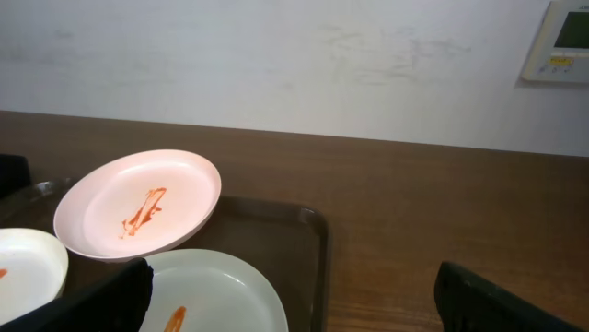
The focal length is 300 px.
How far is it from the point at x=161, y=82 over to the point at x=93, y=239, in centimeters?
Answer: About 38.7 cm.
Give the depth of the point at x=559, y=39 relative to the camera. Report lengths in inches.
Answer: About 18.6 in.
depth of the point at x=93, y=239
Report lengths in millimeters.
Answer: About 333 mm.
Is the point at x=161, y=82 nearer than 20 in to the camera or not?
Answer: Nope.
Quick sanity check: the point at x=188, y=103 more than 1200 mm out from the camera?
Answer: Nope.
